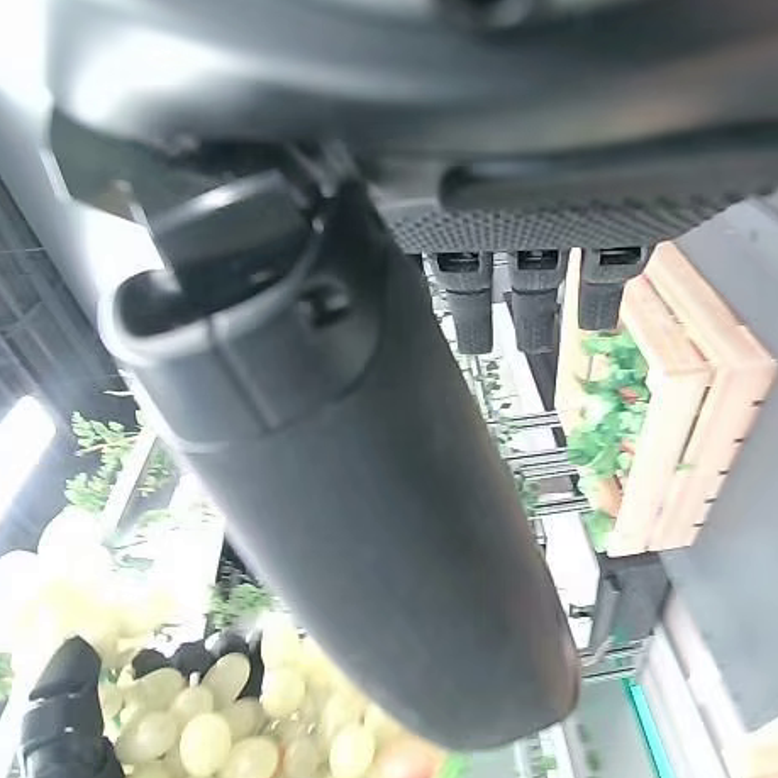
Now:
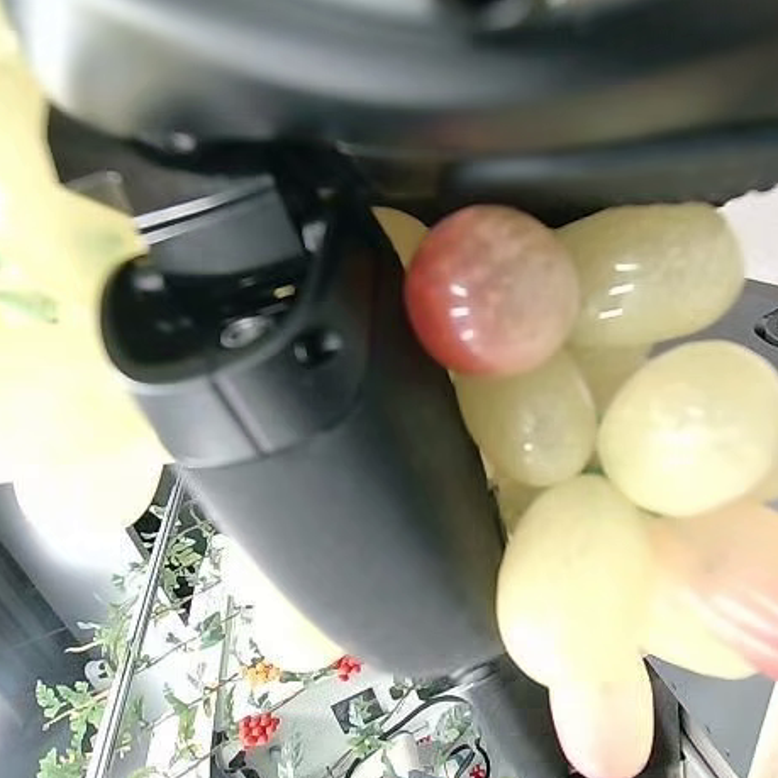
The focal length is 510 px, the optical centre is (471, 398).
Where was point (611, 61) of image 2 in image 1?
on the gripper
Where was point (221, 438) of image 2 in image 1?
moved
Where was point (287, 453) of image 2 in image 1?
moved
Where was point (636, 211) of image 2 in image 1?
moved
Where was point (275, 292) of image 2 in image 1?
moved
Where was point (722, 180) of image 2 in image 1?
on the gripper
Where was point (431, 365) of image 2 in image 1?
moved
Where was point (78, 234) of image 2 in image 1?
out of view
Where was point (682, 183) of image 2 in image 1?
on the gripper
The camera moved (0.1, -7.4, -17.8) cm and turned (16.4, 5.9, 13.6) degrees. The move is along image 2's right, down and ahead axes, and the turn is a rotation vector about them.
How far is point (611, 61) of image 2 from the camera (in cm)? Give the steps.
Same point in image 1: it moves with the camera, so can't triangulate
Estimated depth ≈ 4.3 cm
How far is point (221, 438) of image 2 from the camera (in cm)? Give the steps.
Same point in image 1: it moved, so can't triangulate
Estimated depth ≈ 5.4 cm
